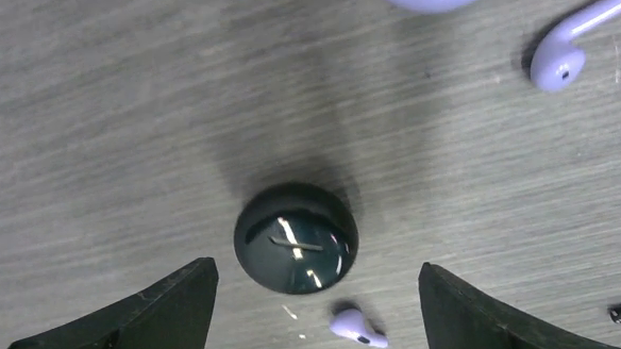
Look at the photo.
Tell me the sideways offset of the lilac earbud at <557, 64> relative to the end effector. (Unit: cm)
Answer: right 7.4 centimetres
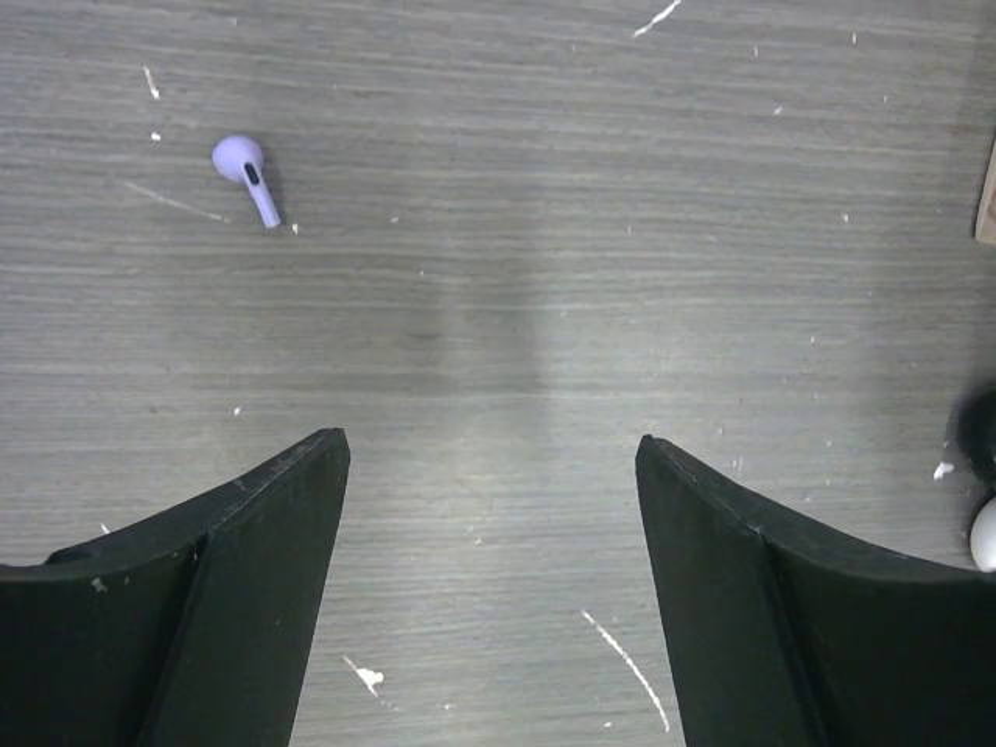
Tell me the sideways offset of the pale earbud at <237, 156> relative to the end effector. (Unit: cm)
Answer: left 8.7 centimetres
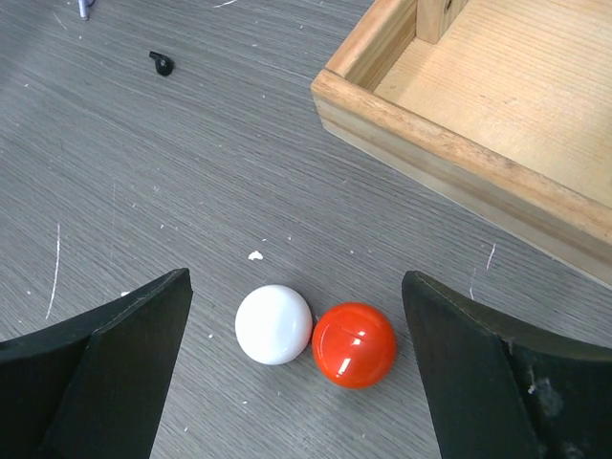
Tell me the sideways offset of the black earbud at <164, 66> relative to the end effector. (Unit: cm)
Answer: left 11.7 centimetres
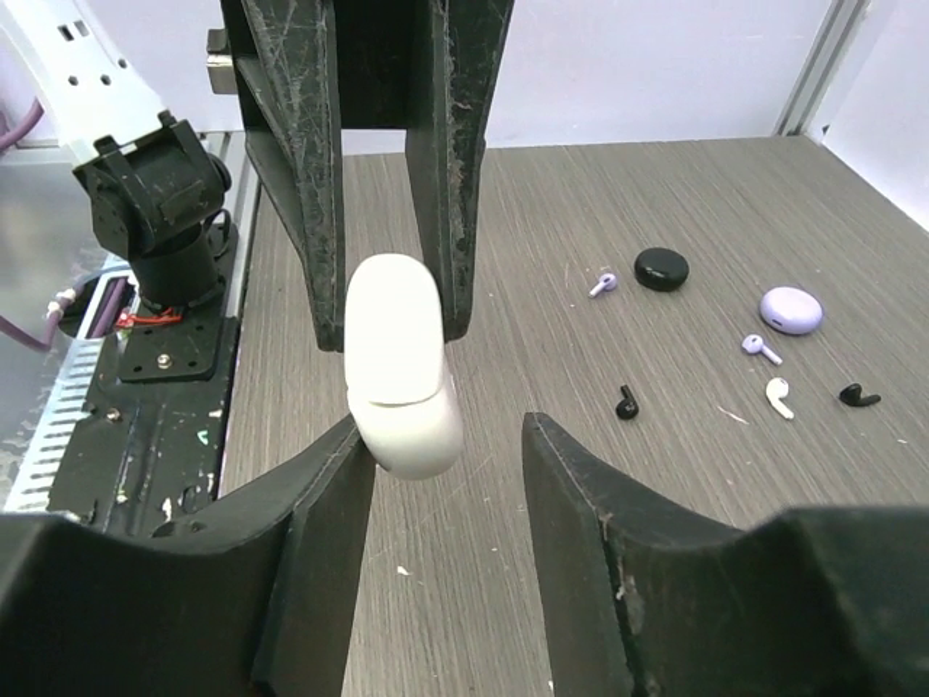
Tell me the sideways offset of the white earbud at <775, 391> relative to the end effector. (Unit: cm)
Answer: right 24.9 centimetres
